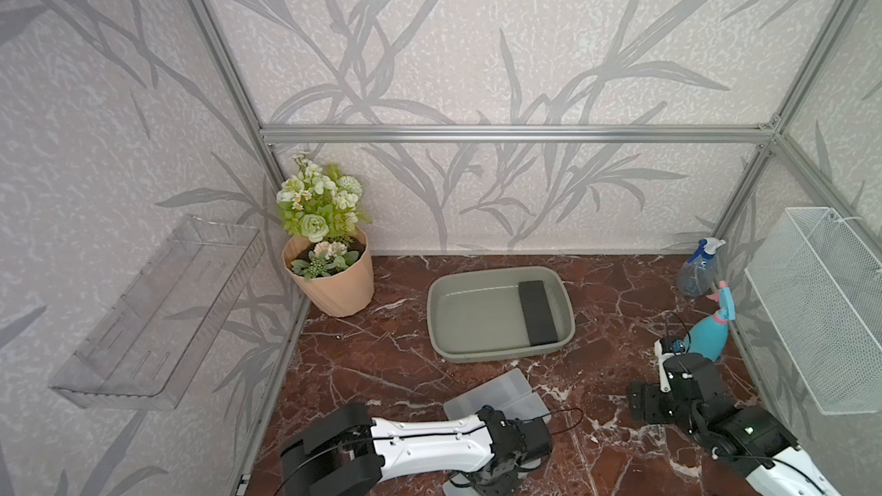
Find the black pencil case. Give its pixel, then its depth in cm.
(536, 310), 109.3 cm
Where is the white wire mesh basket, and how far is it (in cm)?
(862, 347), 61.9 cm
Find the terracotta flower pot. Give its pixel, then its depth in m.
(341, 294), 0.979 m
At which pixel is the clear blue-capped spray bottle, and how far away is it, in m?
(695, 278), 1.164 m
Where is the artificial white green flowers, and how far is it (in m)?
(319, 208), 0.924 m
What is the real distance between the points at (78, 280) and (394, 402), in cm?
57.4
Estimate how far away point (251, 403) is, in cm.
96.4
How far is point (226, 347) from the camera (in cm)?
88.0
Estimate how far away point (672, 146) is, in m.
1.021
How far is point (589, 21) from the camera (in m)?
0.810
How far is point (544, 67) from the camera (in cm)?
87.7
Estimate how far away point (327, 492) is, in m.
0.428
